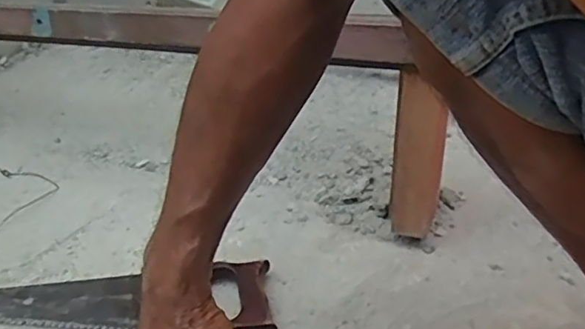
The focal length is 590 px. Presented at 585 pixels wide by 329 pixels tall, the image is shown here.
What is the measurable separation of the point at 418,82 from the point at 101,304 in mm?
401

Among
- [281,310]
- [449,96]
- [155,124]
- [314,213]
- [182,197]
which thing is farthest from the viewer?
[155,124]

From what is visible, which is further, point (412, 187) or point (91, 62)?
point (91, 62)

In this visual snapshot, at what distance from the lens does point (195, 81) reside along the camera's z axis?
37.3 centimetres

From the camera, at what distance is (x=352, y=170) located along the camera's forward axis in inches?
32.30

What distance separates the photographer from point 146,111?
104.8cm

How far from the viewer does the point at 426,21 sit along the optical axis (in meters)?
0.295

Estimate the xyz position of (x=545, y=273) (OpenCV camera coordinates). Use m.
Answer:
(0.262, 0.113, 0.639)

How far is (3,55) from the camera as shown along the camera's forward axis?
1.274 metres

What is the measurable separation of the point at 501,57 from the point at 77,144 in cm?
79.5

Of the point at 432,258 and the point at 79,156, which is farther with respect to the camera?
the point at 79,156

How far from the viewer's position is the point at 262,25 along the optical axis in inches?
13.66

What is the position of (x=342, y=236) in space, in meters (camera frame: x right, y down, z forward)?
(0.058, 0.084, 0.699)

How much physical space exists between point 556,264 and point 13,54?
1.168 m

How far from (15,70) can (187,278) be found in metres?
1.100

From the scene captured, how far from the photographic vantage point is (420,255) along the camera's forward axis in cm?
66.0

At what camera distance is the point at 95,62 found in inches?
48.44

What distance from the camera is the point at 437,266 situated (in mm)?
647

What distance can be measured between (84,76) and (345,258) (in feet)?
2.598

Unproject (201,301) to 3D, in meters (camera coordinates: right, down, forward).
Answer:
(-0.059, 0.088, 0.376)

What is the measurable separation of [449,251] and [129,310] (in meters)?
0.352

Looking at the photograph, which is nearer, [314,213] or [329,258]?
[329,258]

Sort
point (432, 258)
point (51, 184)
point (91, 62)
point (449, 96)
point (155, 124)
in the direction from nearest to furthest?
point (449, 96) < point (432, 258) < point (51, 184) < point (155, 124) < point (91, 62)
